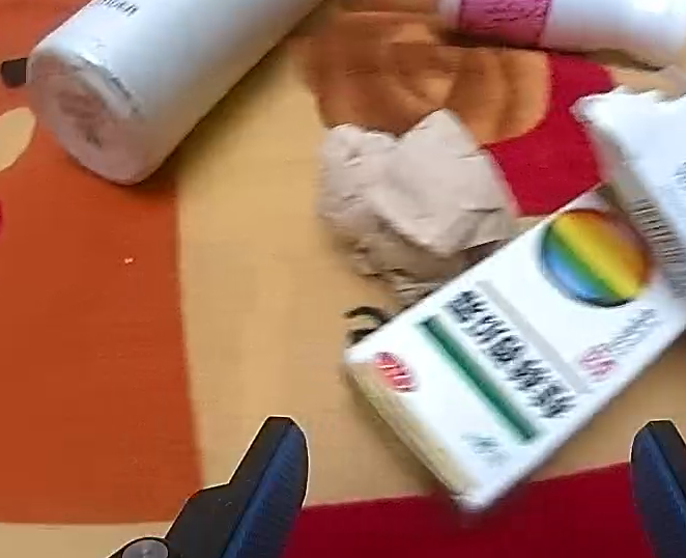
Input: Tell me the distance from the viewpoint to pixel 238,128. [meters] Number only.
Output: 0.247
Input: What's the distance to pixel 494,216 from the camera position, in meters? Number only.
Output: 0.167
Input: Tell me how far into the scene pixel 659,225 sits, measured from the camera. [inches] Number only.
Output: 5.8
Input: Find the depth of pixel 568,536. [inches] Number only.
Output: 6.0
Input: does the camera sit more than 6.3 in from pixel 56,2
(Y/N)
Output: Y
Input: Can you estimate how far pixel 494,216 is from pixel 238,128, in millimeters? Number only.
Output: 122
